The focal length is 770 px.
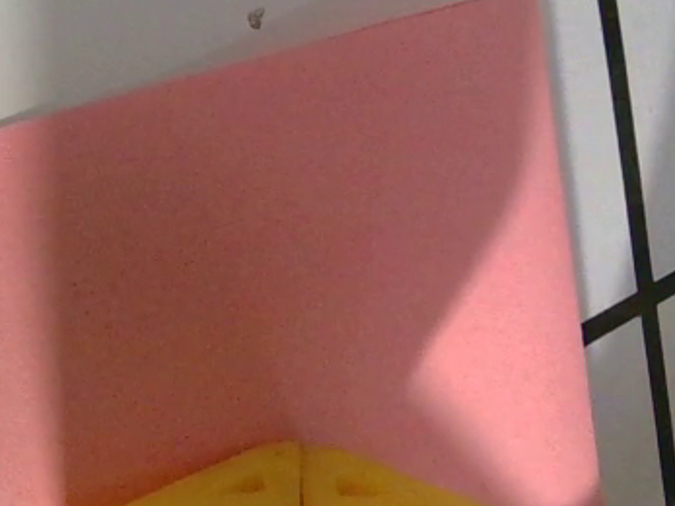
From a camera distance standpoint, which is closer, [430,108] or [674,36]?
[430,108]

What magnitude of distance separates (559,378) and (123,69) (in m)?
0.08

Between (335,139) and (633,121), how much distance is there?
0.05 meters

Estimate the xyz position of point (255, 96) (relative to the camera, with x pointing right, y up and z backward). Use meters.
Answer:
(-0.009, 0.017, -0.085)

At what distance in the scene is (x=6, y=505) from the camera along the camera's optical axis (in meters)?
0.08

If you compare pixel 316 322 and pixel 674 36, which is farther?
pixel 674 36

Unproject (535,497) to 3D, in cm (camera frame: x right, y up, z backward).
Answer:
(2.9, -3.6, -12.0)

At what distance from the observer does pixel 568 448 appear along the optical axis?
122 mm

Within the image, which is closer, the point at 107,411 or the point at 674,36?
the point at 107,411

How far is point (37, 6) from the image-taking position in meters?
0.07

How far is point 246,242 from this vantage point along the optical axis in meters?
0.09

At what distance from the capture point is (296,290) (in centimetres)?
9.1

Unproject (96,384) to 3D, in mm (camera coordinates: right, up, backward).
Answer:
(-26, -14, -81)

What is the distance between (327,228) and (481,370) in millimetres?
33

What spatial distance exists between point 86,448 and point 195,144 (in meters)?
0.03

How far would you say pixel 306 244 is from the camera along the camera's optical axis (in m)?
0.09

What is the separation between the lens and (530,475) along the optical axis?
0.12 m

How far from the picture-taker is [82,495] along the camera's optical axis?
0.08 m

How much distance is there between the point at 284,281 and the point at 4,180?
33 mm

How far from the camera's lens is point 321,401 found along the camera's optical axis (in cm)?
9.6

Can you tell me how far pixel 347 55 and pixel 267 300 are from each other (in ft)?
0.10
